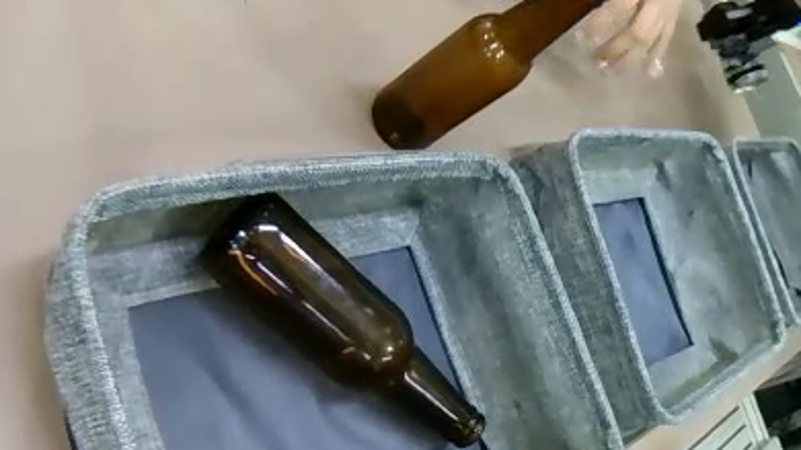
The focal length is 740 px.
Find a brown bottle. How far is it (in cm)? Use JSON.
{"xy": [479, 64], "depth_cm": 44.9}
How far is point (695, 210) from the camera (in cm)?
74.9
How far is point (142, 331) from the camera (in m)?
0.342
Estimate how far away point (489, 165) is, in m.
0.459
